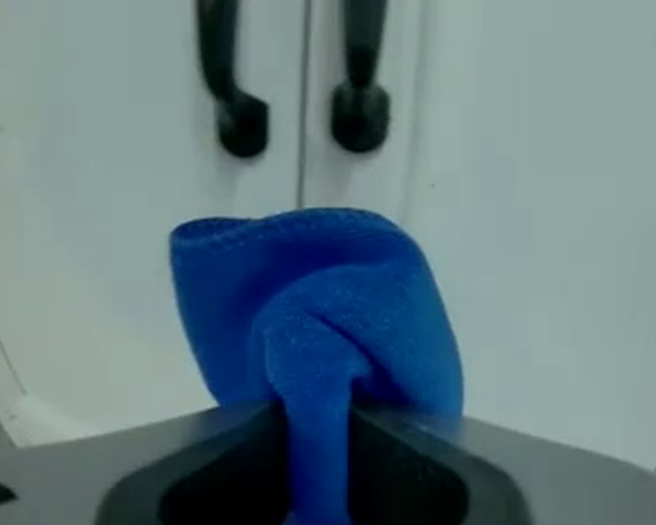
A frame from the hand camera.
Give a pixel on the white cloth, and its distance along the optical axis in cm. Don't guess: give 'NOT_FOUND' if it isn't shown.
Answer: NOT_FOUND
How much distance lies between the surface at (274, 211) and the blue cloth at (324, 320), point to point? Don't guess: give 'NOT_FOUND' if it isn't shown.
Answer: ~4 centimeters
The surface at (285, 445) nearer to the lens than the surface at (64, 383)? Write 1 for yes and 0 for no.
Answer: 1
